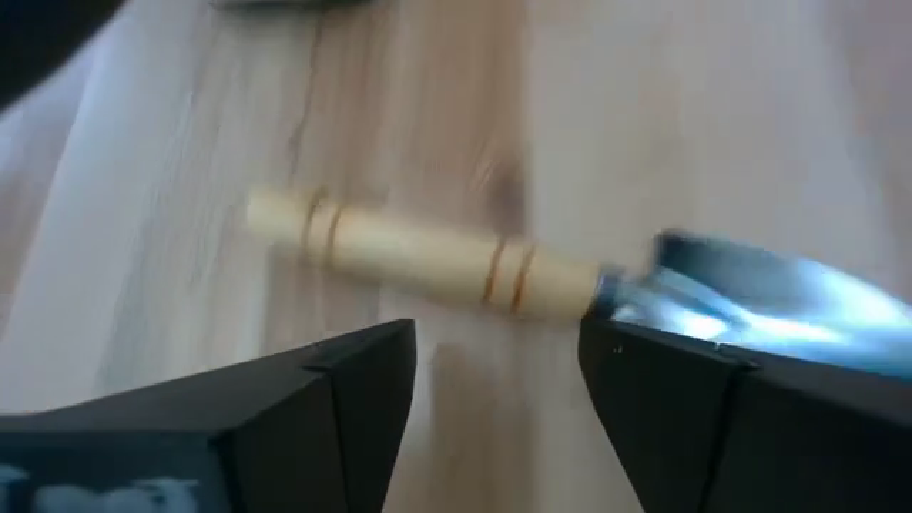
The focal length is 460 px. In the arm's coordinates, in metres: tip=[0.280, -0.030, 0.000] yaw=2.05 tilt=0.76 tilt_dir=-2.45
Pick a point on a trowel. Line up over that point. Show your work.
Trowel: at (572, 282)
Spot straight below the gripper: (507, 351)
Gap right in the picture: about 0.018 m
Gap up in the picture: about 0.014 m
Picture right, in the arm's axes = (cos(yaw), sin(yaw)) = (cos(2.05), sin(2.05)) = (-0.461, 0.887)
Picture up, in the arm's axes = (-sin(yaw), cos(yaw)) = (-0.887, -0.461)
Move = gap right * picture right + gap up * picture up = 0.018 * (-0.461, 0.887) + 0.014 * (-0.887, -0.461) = (-0.021, 0.010) m
Target = tip + move = (0.280, -0.030) + (-0.021, 0.010) = (0.259, -0.020) m
Distance to move = sqrt((-0.021)^2 + 0.010^2) = 0.023 m
Lined up already (within 0.02 m)? 0.023 >= 0.02, so no
